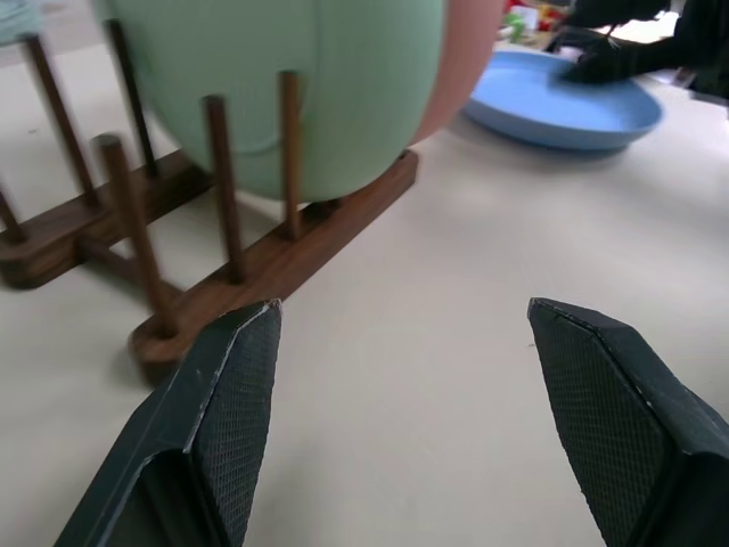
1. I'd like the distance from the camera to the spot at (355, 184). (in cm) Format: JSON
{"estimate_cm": 22.0}
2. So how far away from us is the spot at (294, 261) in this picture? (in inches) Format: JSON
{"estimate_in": 8.3}
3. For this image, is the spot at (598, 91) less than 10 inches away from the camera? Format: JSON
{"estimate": false}
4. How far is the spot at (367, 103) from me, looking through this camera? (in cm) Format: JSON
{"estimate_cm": 17.3}
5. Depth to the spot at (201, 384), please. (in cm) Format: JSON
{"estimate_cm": 6.5}
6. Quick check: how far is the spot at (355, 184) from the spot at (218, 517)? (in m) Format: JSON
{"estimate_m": 0.176}
